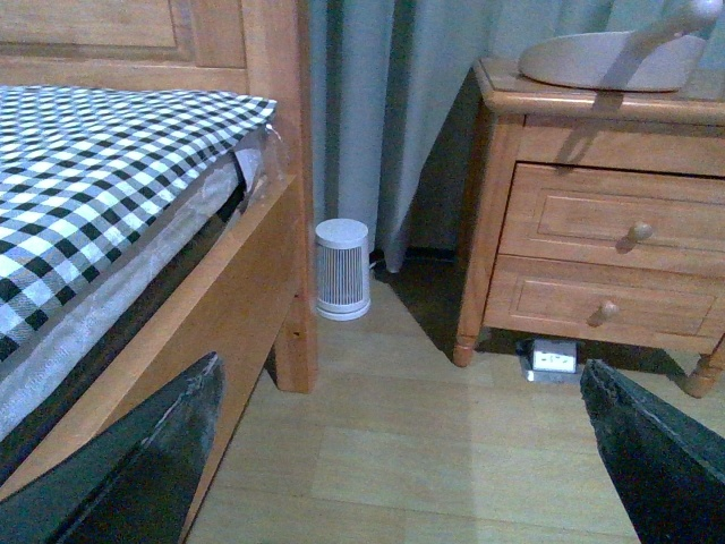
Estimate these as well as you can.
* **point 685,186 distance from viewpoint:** 61.5 cm.
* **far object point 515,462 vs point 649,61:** Point 515,462.
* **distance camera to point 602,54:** 59.0 cm.
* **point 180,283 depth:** 35.4 cm.
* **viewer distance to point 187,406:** 8.3 cm.
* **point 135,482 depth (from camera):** 6.9 cm.
